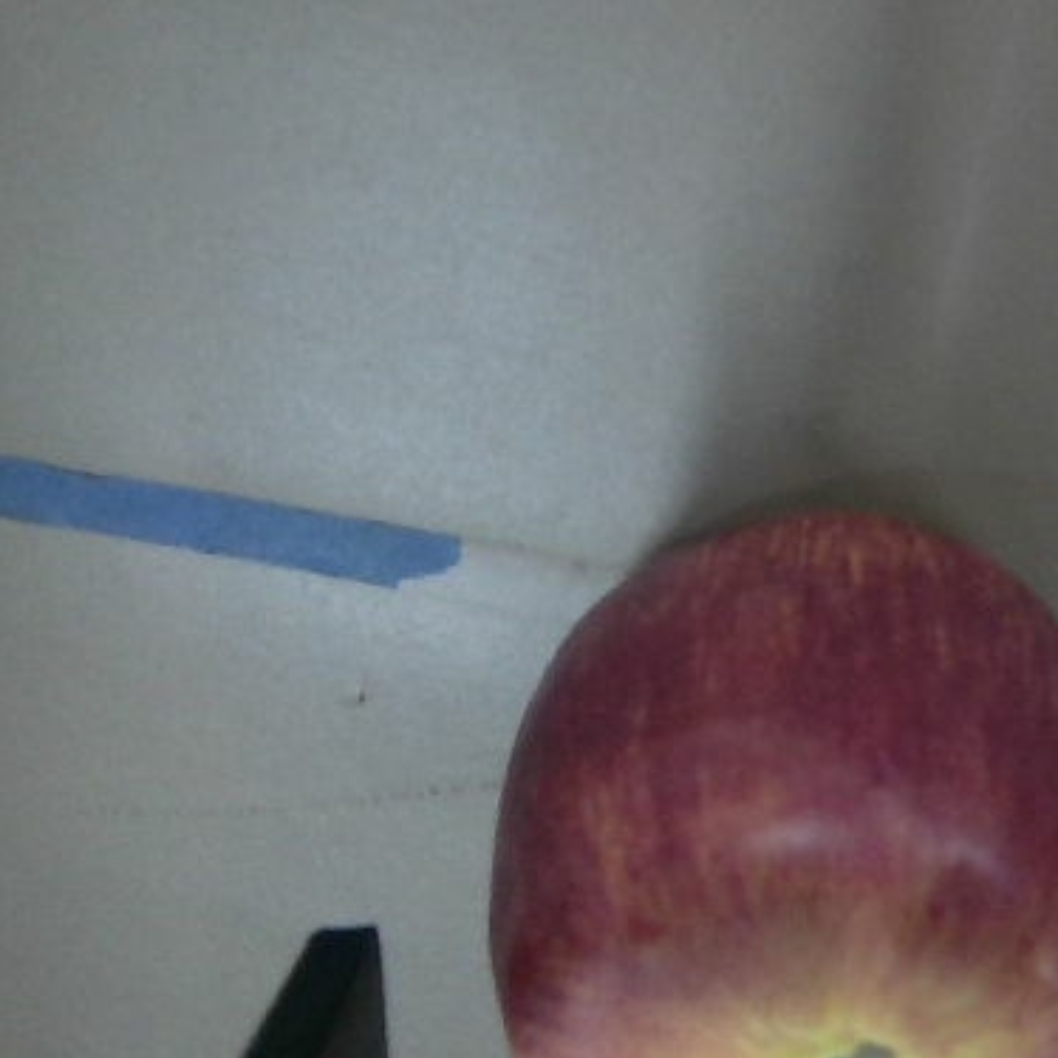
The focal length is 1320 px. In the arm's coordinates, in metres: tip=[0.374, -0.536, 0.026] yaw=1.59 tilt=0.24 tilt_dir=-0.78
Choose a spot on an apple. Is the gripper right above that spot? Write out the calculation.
Apple: at (821, 869)
Spot straight below the gripper: (798, 812)
Gap right in the picture ≈ 0.008 m
Gap up in the picture ≈ 0.032 m (measured in the arm's xy plane; from this camera angle, the point appears below the landing spot)
Picture right, in the arm's axes = (cos(yaw), sin(yaw)) = (cos(1.59), sin(1.59)) = (-0.019, 1.000)
Picture up, in the arm's axes = (-sin(yaw), cos(yaw)) = (-1.000, -0.019)
Move = gap right × picture right + gap up × picture up = 0.008 × (-0.019, 1.000) + 0.032 × (-1.000, -0.019) = (-0.032, 0.007) m
Goal = tip + move = (0.374, -0.536) + (-0.032, 0.007) = (0.342, -0.529) m
Distance to move = √((-0.032)² + 0.007²) = 0.033 m
Lined up (within 0.02 m)? 0.033 ≥ 0.02, so no
